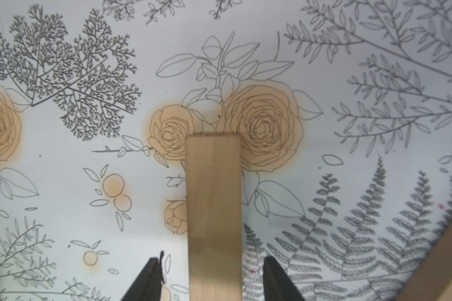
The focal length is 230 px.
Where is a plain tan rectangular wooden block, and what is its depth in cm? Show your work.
Location: (213, 159)
Edge pixels: (187, 223), (241, 223)
Size in the image = 241 - 187 = 54 px
Real size ≈ 2.4 cm
Depth = focal length · real size / size in the image = 230 · 2.4 / 54 = 10.2 cm
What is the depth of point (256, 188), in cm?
11.3
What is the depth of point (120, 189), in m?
0.12
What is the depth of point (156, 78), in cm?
11.4
